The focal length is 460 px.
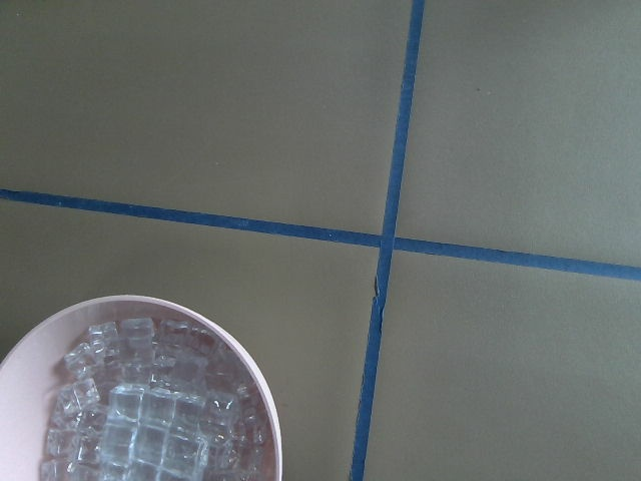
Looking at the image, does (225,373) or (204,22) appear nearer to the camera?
(225,373)

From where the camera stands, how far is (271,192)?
39.2 cm

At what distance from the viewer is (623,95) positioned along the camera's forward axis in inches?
14.52

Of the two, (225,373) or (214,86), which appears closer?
(225,373)

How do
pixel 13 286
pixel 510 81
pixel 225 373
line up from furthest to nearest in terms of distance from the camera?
pixel 13 286
pixel 510 81
pixel 225 373

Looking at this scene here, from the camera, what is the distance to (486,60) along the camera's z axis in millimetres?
385

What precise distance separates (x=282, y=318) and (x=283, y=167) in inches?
4.97

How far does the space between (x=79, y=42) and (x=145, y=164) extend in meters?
0.138

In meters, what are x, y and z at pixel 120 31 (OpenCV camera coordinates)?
(-0.185, -0.191, 0.426)

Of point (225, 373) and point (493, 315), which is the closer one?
point (225, 373)

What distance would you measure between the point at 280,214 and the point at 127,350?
0.156 metres

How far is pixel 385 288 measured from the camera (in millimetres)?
373

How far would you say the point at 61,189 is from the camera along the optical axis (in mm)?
414

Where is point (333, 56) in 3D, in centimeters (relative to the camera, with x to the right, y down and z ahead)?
(1.0, -15.8, 40.0)

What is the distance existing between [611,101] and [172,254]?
1.248ft

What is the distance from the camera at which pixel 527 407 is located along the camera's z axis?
1.155ft

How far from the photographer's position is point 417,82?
1.277ft

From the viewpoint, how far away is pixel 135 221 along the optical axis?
1.322 ft

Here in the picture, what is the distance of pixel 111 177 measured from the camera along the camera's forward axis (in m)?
0.410

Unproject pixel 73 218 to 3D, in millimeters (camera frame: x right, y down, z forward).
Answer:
(-220, -18, 410)

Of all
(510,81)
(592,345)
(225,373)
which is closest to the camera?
(225,373)

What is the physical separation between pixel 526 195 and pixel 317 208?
0.549 feet

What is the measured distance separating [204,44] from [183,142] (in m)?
0.092
